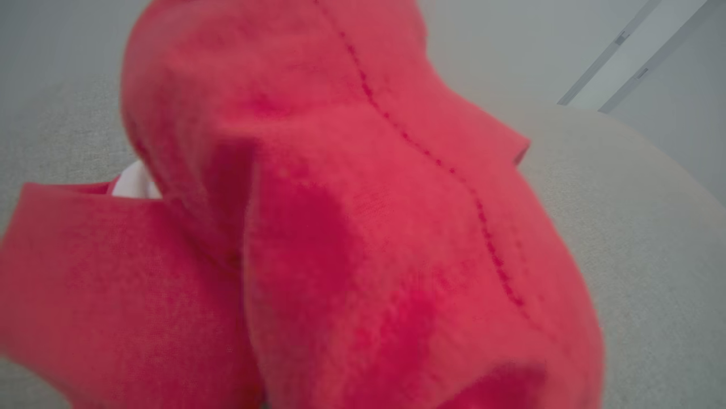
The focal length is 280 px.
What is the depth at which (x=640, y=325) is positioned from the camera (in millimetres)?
180

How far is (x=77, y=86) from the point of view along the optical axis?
0.588ft

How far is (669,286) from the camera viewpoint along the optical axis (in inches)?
8.18

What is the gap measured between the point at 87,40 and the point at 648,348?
2.294ft

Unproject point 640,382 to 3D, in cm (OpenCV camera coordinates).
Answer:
(16.6, 10.6, 15.4)

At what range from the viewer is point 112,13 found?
0.373 metres

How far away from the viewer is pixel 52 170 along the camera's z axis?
13.7 cm

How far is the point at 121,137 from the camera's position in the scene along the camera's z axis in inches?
6.09

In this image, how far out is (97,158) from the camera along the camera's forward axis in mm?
144

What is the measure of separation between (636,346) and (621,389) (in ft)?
0.129

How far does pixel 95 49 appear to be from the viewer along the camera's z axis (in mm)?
379

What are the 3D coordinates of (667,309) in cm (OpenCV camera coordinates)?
(22.9, 7.9, 19.5)

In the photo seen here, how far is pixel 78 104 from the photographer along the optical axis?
0.548ft

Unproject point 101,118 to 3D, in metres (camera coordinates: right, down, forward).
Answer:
(-0.156, -0.051, 0.162)
